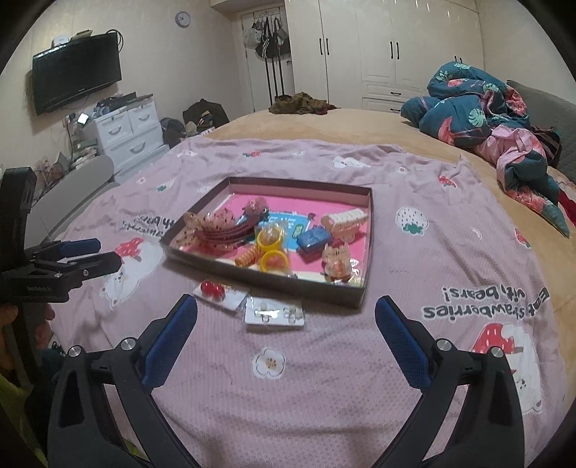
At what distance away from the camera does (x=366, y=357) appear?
18.8 centimetres

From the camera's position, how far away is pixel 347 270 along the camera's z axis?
26.7cm

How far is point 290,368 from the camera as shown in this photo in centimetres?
19.1

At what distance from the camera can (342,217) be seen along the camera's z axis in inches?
12.20

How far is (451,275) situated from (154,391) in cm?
39.7

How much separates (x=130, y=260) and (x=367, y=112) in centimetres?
161.1

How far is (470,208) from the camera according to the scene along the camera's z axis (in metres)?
0.344

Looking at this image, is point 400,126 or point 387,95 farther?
point 387,95

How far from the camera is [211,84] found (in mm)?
2236

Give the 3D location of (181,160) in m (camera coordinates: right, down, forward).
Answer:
(-0.362, -0.263, 0.675)

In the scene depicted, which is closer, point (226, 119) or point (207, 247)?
point (207, 247)

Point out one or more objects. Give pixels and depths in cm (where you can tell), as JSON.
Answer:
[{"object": "crumpled blue floral quilt", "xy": [479, 108]}, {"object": "TV", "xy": [77, 72]}, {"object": "pink floor", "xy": [296, 263], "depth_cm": 30.3}]

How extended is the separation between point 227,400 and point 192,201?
407 mm

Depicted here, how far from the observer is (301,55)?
193.3 cm

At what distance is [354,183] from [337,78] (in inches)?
92.54

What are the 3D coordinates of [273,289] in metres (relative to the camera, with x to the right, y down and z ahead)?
(-0.015, 0.065, 0.265)

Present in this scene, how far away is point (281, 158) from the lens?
58.5cm

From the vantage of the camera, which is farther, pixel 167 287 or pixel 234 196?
pixel 234 196
